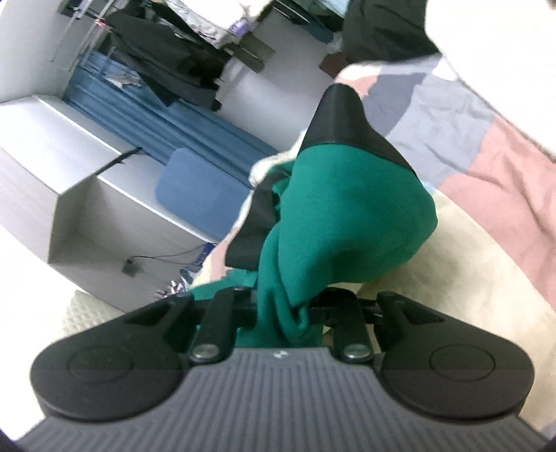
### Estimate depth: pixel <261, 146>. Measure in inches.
Around 94.8 inches

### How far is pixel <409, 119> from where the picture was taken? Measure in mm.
Around 326 millimetres

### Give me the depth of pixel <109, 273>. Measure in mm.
Around 1241 millimetres

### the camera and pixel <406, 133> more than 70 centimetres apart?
No

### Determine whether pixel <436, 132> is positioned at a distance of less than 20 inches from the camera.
Yes

